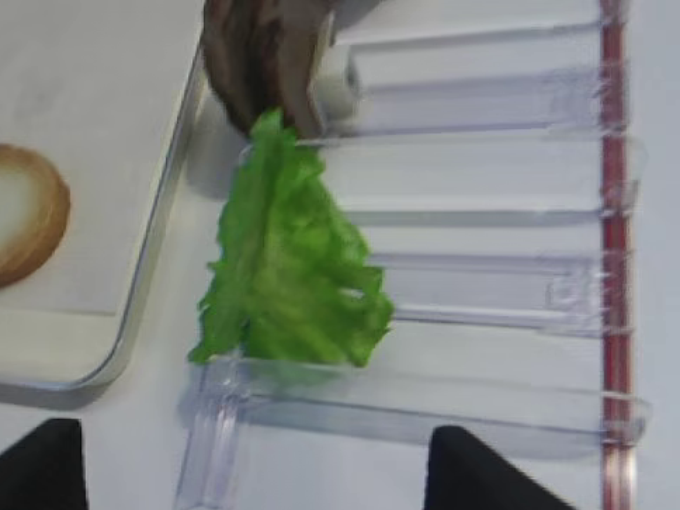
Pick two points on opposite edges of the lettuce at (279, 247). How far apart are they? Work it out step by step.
True size ≈ 6.2 cm
Endpoints: (219, 233), (382, 272)
Apparent size = √((382 - 219)² + (272 - 233)²) = 168 px
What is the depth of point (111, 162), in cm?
42.2
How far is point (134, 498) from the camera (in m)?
0.335
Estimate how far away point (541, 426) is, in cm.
28.9
